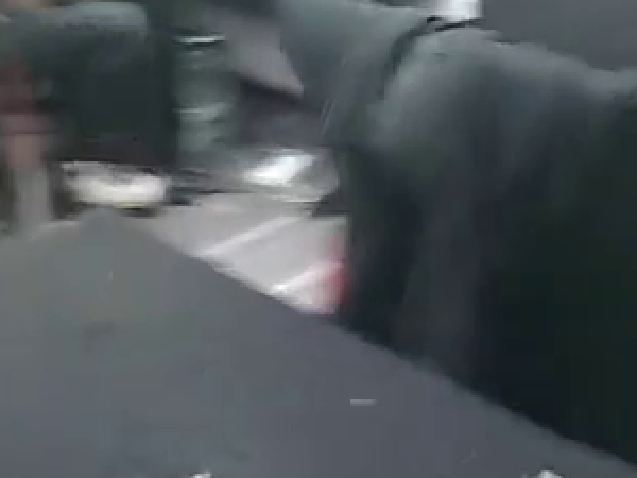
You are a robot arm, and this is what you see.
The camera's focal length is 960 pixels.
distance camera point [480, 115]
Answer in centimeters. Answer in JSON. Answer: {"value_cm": 71.2}
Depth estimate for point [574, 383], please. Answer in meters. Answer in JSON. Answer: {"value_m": 0.806}
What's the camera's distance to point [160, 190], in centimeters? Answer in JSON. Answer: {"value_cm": 219.1}
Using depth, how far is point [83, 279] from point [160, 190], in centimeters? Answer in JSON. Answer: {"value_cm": 151.9}
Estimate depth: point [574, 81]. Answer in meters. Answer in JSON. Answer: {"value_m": 0.687}
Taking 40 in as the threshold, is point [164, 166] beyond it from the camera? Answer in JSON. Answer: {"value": true}
